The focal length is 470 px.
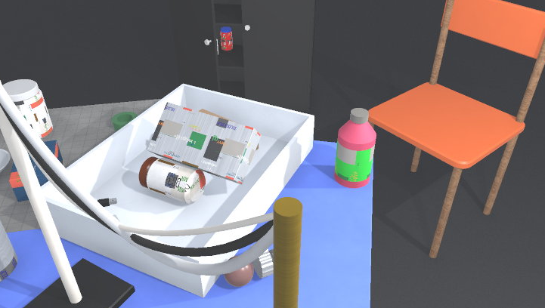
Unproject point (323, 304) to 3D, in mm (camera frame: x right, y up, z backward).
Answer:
(70, -205, -642)

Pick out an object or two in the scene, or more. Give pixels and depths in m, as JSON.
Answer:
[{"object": "bottle", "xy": [354, 150], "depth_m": 0.794}, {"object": "jar", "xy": [172, 180], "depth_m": 0.775}, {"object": "box", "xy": [205, 142], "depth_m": 0.779}]

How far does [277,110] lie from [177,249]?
1.757 ft

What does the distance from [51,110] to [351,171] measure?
0.686 metres

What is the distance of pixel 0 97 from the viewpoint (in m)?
0.444

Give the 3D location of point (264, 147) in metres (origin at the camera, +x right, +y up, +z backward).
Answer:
(-0.015, 0.013, -0.938)

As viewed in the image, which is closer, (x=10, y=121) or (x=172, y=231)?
(x=172, y=231)

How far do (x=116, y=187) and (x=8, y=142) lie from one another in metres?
0.370

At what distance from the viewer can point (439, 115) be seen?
1762 millimetres

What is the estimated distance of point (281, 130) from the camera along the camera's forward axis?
3.102 feet

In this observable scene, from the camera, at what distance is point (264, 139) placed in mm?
962

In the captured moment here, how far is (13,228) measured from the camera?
761 millimetres

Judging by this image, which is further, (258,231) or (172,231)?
(172,231)

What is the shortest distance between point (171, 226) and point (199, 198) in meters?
0.079

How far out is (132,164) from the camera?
35.22 inches

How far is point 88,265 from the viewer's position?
2.231ft

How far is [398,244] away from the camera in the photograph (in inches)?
73.13
